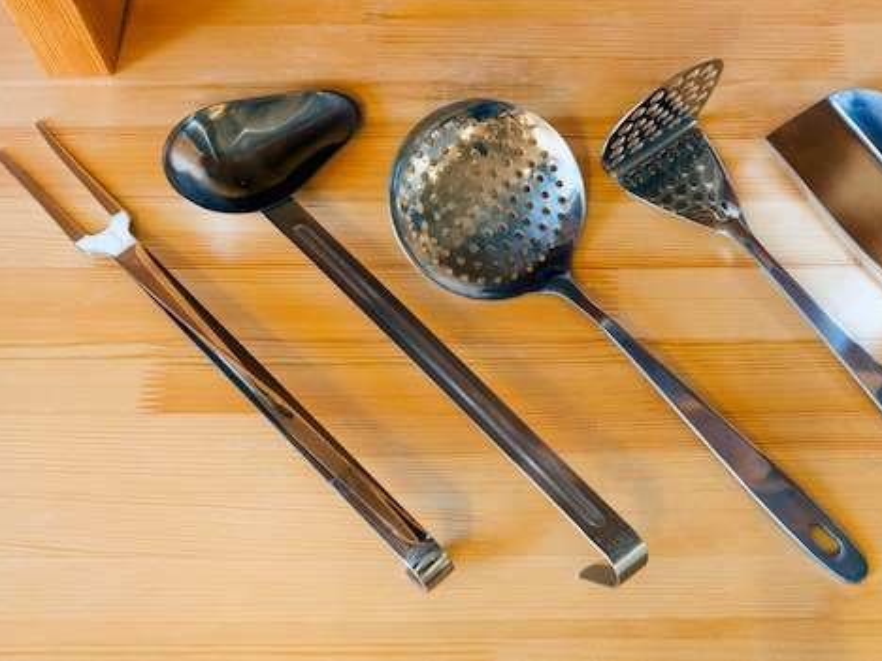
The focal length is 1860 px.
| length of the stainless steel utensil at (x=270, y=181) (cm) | 36 |
